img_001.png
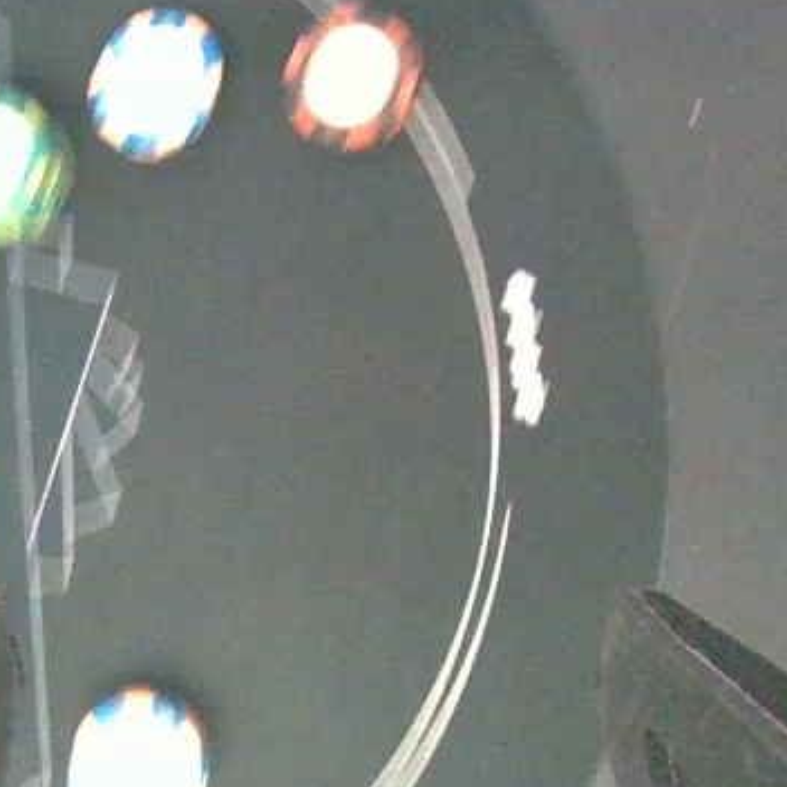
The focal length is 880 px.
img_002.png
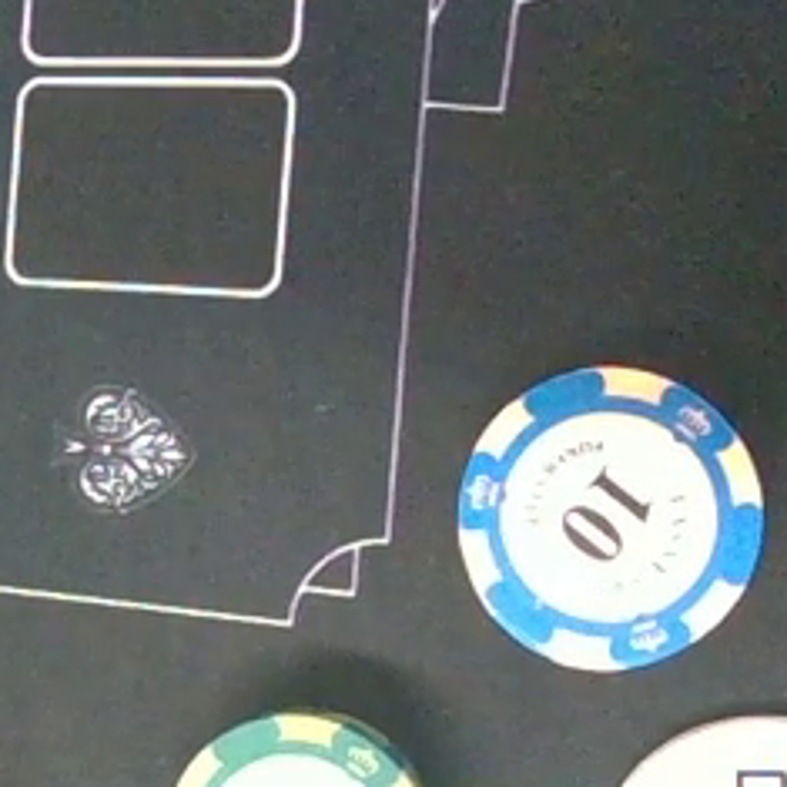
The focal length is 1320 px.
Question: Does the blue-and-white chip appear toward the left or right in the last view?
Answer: right

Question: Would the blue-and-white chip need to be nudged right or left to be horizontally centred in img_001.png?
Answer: right

